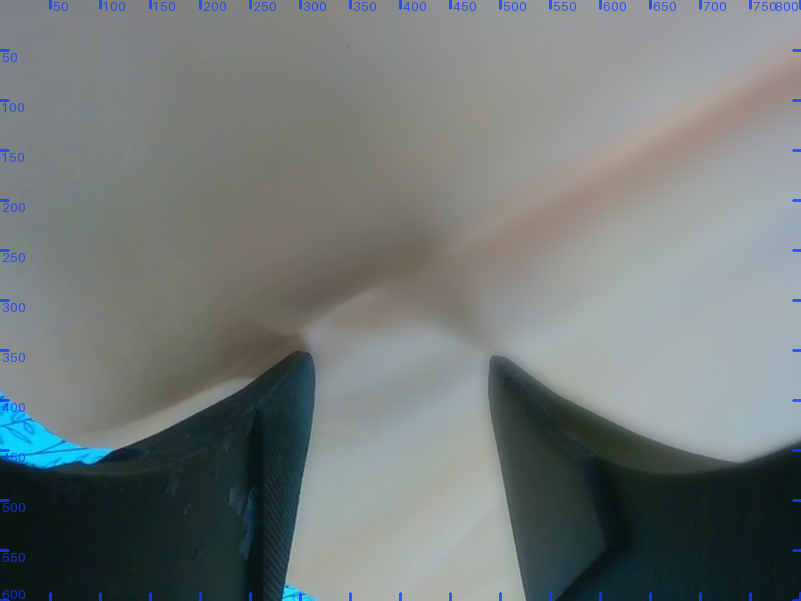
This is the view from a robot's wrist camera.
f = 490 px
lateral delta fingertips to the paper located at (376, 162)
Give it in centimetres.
left by 0.7

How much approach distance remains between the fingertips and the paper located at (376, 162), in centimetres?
3.3

